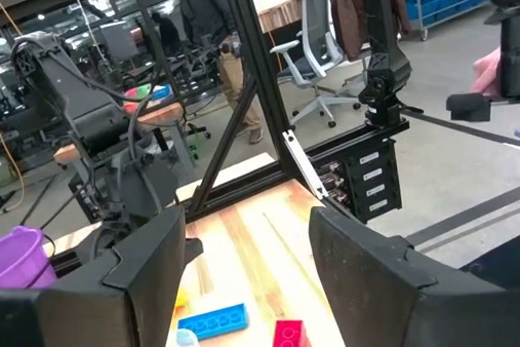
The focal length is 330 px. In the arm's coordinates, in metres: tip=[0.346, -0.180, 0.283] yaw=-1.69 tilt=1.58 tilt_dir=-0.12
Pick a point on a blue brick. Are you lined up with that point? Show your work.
Blue brick: at (226, 320)
Spot straight below the gripper: below the image
Gap right in the image ≈ -0.099 m
Gap up in the image ≈ 0.257 m
Image right, in the arm's axes = (cos(yaw), sin(yaw)) = (cos(-1.69), sin(-1.69)) = (-0.119, -0.993)
Image up, in the arm's axes = (-sin(yaw), cos(yaw)) = (0.993, -0.119)
Move = gap right × image right + gap up × image up = -0.099 × (-0.119, -0.993) + 0.257 × (0.993, -0.119) = (0.267, 0.068) m
Target = tip + move = (0.346, -0.180) + (0.267, 0.068) = (0.613, -0.112) m
Length of the move = √(0.267² + 0.068²) = 0.276 m
Lined up (within 0.02 m)? 0.276 ≥ 0.02, so no
